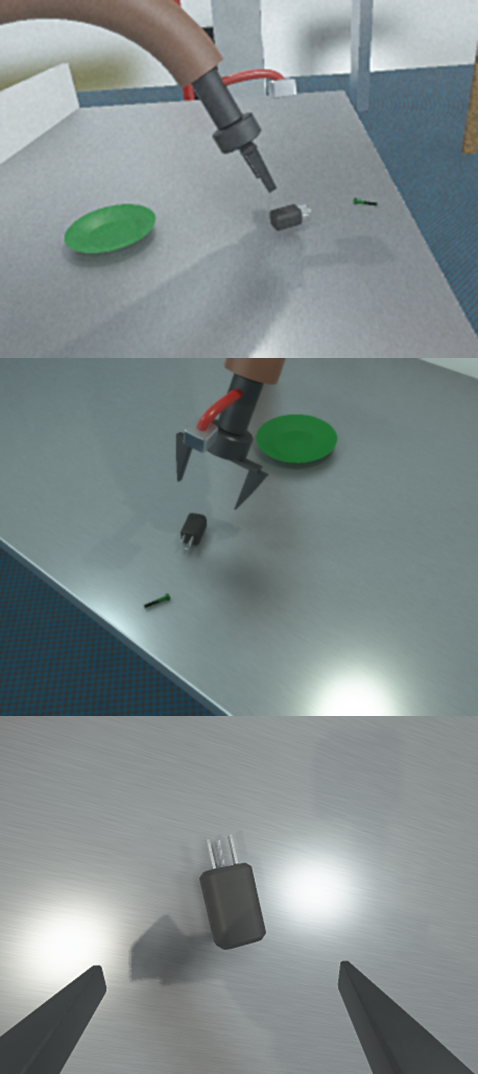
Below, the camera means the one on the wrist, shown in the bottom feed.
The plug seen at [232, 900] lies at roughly 16.4 centimeters from the camera.
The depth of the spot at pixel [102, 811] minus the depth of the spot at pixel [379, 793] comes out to -3.6 centimeters.
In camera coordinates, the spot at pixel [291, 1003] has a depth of 20.2 centimeters.
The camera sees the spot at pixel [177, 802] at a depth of 18.3 centimeters.
